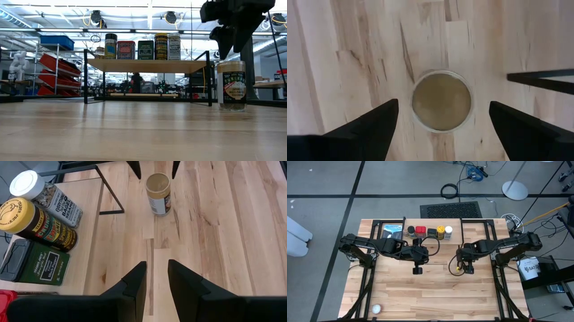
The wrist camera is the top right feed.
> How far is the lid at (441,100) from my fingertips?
Roughly 22 mm.
